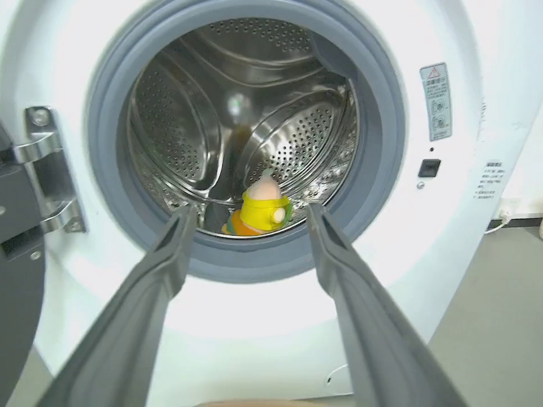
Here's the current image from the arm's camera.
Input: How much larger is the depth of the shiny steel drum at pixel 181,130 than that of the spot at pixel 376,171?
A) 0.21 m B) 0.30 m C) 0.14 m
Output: B
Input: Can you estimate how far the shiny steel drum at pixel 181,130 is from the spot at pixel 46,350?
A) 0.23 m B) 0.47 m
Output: B
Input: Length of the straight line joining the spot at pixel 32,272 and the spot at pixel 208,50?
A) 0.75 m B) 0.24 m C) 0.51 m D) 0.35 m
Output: C
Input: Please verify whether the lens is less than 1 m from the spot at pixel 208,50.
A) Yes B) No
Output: A
